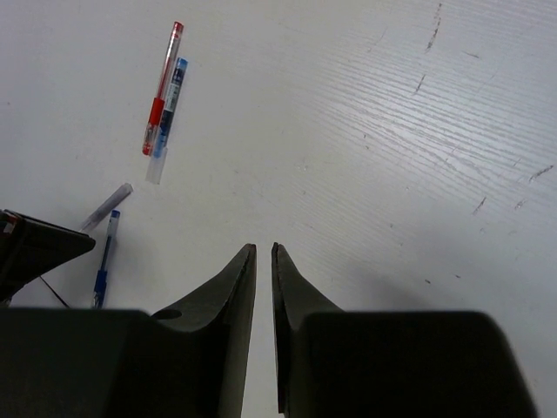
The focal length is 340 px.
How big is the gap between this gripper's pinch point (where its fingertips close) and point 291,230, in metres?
0.173

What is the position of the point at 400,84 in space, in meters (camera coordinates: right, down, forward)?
(0.098, -0.104, 0.272)

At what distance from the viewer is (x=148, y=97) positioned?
15.78 inches

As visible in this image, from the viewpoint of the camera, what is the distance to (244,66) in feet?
1.110

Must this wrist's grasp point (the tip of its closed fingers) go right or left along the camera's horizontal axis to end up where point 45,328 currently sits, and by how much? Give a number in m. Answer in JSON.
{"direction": "left", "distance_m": 0.016}

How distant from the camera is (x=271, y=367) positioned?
33.7 centimetres

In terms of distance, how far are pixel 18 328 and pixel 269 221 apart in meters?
0.300

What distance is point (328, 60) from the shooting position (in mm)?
298

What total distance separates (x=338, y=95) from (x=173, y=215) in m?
0.222

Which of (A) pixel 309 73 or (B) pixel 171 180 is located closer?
(A) pixel 309 73

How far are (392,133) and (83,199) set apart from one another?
410 mm

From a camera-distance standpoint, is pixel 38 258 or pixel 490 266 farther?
pixel 38 258

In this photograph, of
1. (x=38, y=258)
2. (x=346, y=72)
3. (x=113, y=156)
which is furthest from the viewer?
(x=113, y=156)

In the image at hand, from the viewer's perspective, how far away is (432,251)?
0.873 ft

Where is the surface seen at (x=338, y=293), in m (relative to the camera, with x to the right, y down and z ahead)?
(0.053, 0.070, 0.303)

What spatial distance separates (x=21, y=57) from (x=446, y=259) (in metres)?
0.652

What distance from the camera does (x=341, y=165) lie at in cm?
29.7

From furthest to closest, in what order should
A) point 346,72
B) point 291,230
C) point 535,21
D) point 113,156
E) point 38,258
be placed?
point 113,156 → point 38,258 → point 291,230 → point 346,72 → point 535,21

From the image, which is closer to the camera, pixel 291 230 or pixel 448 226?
pixel 448 226

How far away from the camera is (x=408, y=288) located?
275mm

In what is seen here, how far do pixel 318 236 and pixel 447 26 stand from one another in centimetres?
19.4

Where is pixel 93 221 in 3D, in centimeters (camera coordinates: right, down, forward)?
(-24.7, 1.0, 45.1)

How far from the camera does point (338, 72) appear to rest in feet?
0.965

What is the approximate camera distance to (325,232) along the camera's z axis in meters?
0.307

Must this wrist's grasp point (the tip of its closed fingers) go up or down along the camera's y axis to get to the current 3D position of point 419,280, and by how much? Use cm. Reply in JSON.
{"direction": "down", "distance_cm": 3.7}

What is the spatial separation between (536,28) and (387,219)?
164mm

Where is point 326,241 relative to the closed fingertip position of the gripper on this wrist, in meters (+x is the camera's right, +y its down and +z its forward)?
(0.049, 0.008, 0.157)
